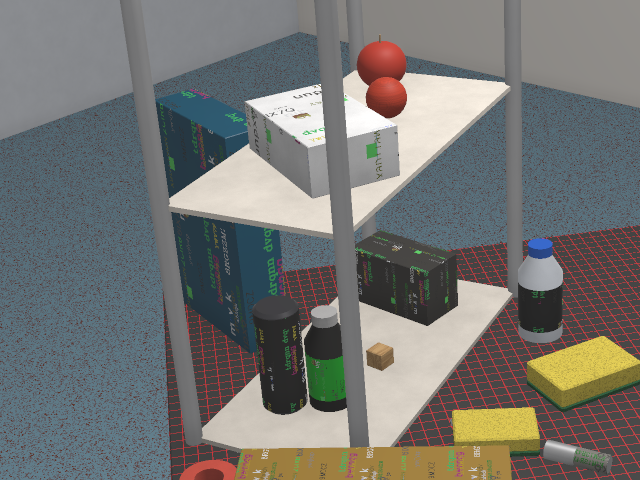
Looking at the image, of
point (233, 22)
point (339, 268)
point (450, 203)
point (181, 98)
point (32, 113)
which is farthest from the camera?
point (233, 22)

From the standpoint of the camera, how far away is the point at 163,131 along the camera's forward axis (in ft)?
5.33

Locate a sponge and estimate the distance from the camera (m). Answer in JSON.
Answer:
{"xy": [498, 429], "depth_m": 1.379}

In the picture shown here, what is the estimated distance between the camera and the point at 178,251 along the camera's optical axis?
1.71 meters

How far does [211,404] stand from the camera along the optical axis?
1.51 meters

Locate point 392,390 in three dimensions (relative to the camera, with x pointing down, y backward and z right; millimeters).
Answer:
(179, -1498, 86)

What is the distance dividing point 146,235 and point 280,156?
8.641 feet

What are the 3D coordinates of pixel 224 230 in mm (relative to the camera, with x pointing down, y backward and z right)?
(-12, -1560, -118)

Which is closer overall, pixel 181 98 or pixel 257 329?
pixel 257 329

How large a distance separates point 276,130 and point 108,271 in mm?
2468

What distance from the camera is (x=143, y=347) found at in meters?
3.32

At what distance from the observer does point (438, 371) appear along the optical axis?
1528mm

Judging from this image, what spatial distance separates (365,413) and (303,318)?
1.294 ft

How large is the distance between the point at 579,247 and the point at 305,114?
0.61 meters

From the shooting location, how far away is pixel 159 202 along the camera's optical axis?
1305 millimetres

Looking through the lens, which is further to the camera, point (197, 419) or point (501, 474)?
point (197, 419)

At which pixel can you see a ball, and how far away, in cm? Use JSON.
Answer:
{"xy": [386, 97], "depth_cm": 146.0}

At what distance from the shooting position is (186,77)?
530.5 cm

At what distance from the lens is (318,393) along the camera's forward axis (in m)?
1.46
